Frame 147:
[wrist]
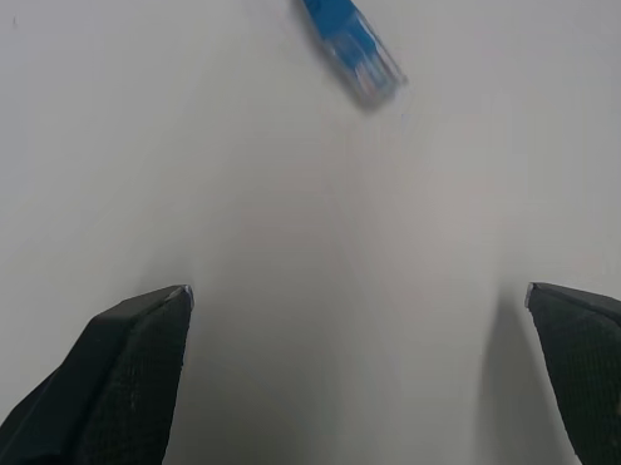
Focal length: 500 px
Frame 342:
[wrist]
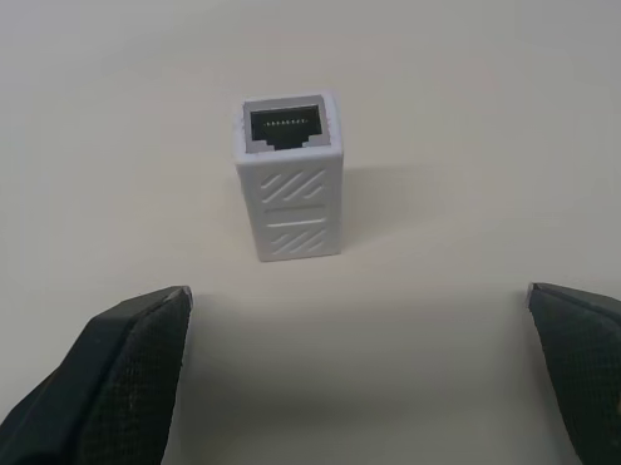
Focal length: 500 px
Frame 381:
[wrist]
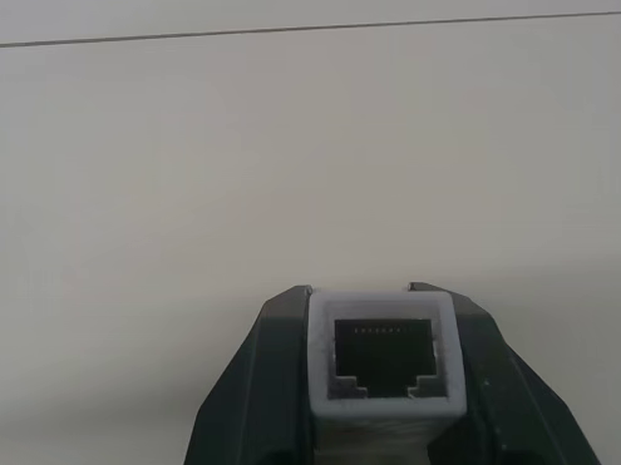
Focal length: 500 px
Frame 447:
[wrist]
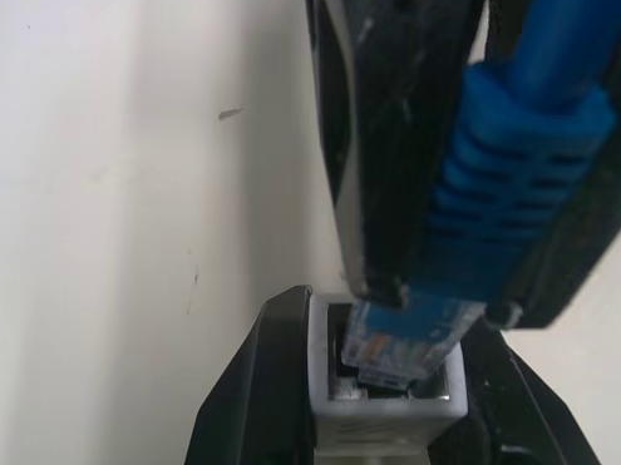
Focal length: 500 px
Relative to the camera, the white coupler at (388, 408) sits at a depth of 64 millimetres.
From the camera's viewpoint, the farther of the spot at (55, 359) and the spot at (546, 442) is the spot at (55, 359).
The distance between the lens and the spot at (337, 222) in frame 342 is 103 millimetres.
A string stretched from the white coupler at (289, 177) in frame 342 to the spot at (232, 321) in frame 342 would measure 34 millimetres.
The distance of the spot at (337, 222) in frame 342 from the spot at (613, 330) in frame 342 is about 53 millimetres.
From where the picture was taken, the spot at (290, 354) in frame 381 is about 69 millimetres away.
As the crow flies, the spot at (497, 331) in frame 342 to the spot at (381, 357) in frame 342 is 25 millimetres.
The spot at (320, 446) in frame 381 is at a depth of 77 millimetres.
